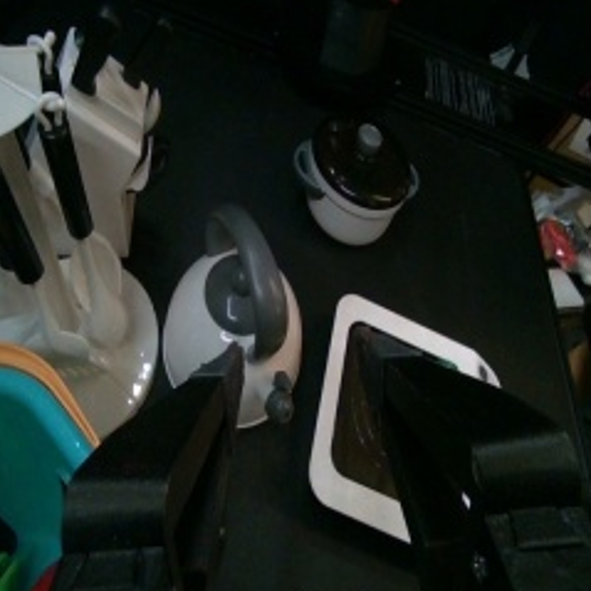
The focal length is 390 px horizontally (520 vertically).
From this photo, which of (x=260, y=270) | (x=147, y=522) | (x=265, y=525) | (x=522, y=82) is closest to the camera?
(x=147, y=522)

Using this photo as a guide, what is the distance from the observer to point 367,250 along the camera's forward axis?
485mm

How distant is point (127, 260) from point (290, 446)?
0.216m

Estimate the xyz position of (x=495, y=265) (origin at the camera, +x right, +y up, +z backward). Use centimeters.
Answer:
(27.6, 3.1, -53.3)

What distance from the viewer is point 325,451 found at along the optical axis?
1.039ft

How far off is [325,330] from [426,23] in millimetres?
640

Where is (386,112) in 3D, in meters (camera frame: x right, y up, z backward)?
(0.148, 0.223, -0.627)

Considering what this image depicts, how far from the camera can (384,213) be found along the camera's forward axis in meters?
0.438

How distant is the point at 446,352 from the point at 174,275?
0.929ft

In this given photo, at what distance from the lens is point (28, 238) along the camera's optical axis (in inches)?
8.06

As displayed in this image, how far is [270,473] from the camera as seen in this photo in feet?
1.105

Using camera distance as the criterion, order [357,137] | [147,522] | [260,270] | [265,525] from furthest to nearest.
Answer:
[357,137] > [265,525] > [260,270] > [147,522]

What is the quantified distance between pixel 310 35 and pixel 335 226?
299 millimetres

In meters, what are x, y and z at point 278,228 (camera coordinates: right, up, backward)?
(-0.021, 0.060, -0.465)

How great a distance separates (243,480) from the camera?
0.328m

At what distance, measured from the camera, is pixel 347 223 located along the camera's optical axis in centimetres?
44.5

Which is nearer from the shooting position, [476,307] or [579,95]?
[476,307]

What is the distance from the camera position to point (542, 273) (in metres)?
0.551

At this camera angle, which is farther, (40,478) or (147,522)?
(40,478)

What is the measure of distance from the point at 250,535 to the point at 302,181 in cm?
27.5

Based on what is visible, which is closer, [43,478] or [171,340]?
[43,478]

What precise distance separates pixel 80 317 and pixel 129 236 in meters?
0.116

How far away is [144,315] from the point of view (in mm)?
361
